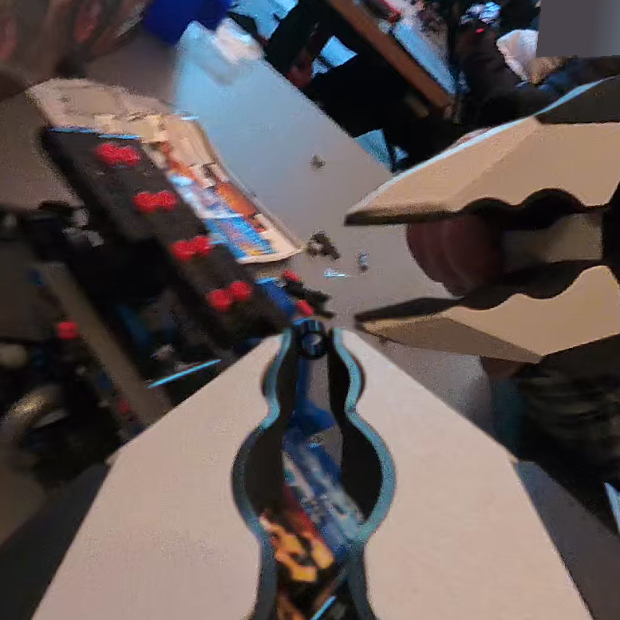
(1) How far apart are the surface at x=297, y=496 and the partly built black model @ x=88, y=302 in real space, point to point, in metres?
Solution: 0.077 m.
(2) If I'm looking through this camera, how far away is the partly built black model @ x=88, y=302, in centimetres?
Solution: 17.5 cm.
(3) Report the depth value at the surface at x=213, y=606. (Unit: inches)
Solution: 2.7 in.
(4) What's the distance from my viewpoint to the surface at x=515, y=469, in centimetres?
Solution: 9.1 cm.
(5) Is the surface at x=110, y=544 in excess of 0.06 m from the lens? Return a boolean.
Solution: True
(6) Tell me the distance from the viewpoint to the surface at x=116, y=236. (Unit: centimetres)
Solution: 16.7 cm.
